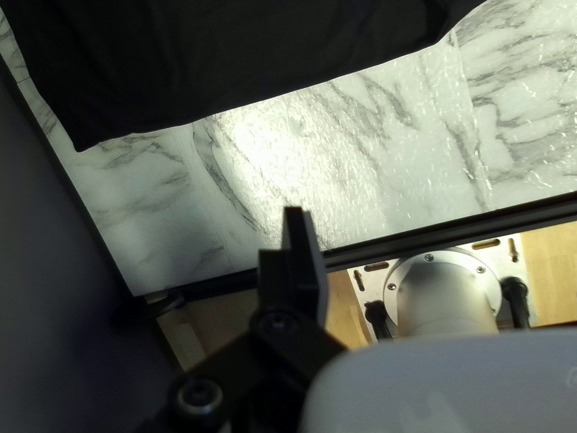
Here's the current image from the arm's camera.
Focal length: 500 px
Prompt: I'd like to know which is nearer the camera: pixel x=183, y=3 or pixel x=110, y=181.
a. pixel x=183, y=3
b. pixel x=110, y=181
Response: a. pixel x=183, y=3

Prompt: Please estimate how far pixel x=183, y=3 lies from pixel x=429, y=297.
a. 381 mm
b. 646 mm
c. 1864 mm
d. 1098 mm
Response: a. 381 mm

Prompt: Estimate depth: pixel x=149, y=294.
a. 668 mm
b. 327 mm
Response: a. 668 mm

Prompt: Tell me how far into the scene pixel x=429, y=297 sits, measured from the camera.
a. 330 mm
b. 501 mm
Response: b. 501 mm

Prompt: Compute the depth of pixel x=130, y=390 in camera coordinates.
a. 652 mm
b. 370 mm
c. 1152 mm
Response: a. 652 mm

